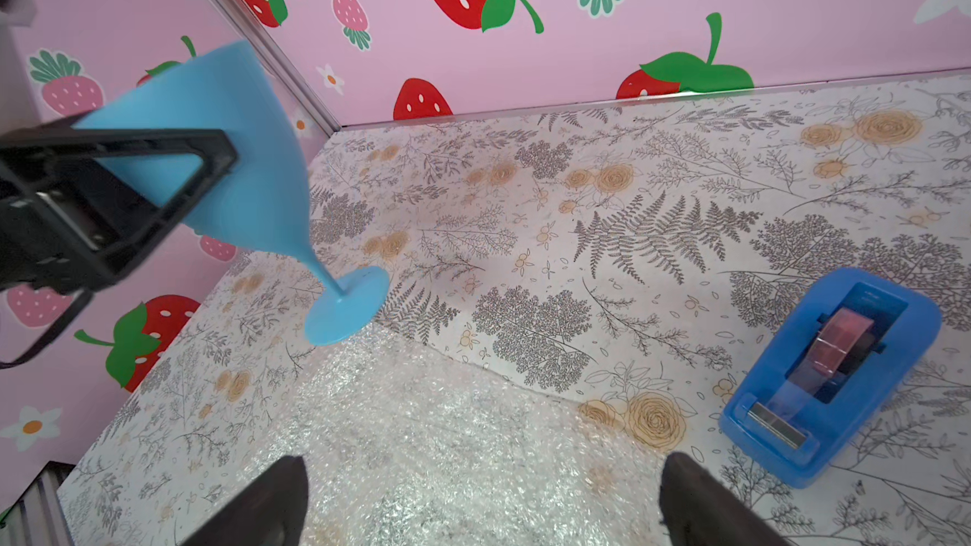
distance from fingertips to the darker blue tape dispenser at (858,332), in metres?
Something like 0.228 meters.
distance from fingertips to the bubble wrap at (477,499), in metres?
Something like 0.230 meters.
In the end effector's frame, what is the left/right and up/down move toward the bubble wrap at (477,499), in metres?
The gripper should go 0.004 meters left and 0.194 meters down.
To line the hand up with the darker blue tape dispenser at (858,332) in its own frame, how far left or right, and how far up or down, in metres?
It's 0.201 meters right and 0.030 meters down.
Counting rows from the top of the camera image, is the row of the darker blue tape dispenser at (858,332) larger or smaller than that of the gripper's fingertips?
The row number is smaller for the darker blue tape dispenser at (858,332).
